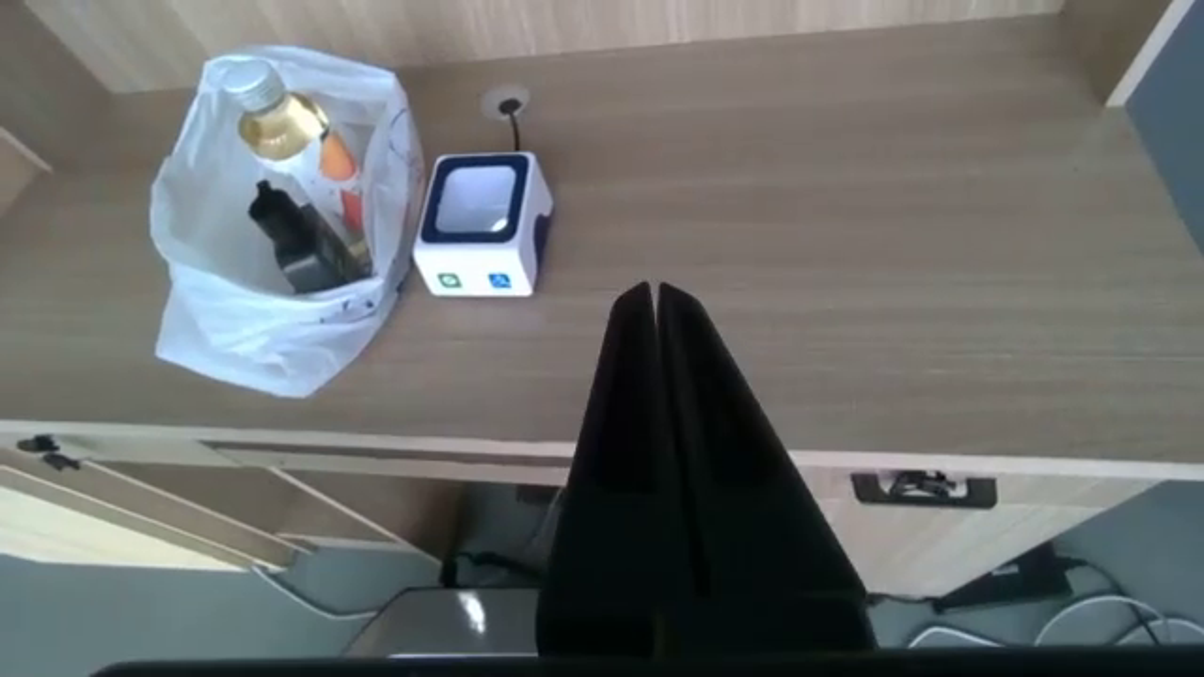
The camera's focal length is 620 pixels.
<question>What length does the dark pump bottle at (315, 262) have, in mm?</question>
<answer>~91 millimeters</answer>
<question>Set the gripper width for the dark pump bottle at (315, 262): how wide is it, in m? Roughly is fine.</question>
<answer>~0.05 meters</answer>
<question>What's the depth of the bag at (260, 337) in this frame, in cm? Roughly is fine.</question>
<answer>~47 centimeters</answer>
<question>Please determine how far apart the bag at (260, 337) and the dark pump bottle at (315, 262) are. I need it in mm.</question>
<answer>~73 millimeters</answer>
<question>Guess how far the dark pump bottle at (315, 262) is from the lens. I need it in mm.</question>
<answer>~467 millimeters</answer>
